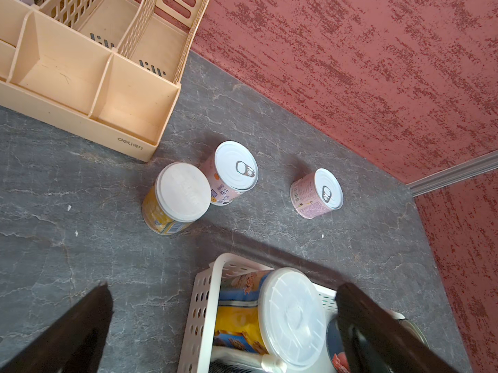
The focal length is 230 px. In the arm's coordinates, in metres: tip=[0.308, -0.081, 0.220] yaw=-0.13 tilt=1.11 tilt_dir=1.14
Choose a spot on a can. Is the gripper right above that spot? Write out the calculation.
Can: pixel (229, 168)
Where the gripper would land: (122, 310)
Error right in the image ≈ 0.098 m
Error up in the image ≈ 0.162 m
Image right, in the arm's axes = (cos(yaw), sin(yaw)) = (cos(-0.13), sin(-0.13)) = (0.992, -0.130)
Image up, in the arm's axes = (-sin(yaw), cos(yaw)) = (0.130, 0.992)
Move = error right × image right + error up × image up = 0.098 × (0.992, -0.130) + 0.162 × (0.130, 0.992) = (0.118, 0.148) m
Goal = tip + move = (0.308, -0.081) + (0.118, 0.148) = (0.426, 0.067) m
Length of the move = √(0.118² + 0.148²) = 0.189 m
Lined up (within 0.02 m)? 0.189 ≥ 0.02, so no
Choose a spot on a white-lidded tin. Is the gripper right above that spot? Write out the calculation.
White-lidded tin: pixel (317, 197)
Where the gripper would land: (122, 310)
Error right in the image ≈ 0.282 m
Error up in the image ≈ 0.164 m
Image right, in the arm's axes = (cos(yaw), sin(yaw)) = (cos(-0.13), sin(-0.13)) = (0.992, -0.130)
Image up, in the arm's axes = (-sin(yaw), cos(yaw)) = (0.130, 0.992)
Move = error right × image right + error up × image up = 0.282 × (0.992, -0.130) + 0.164 × (0.130, 0.992) = (0.301, 0.126) m
Goal = tip + move = (0.308, -0.081) + (0.301, 0.126) = (0.609, 0.045) m
Length of the move = √(0.301² + 0.126²) = 0.326 m
Lined up (within 0.02 m)? 0.326 ≥ 0.02, so no
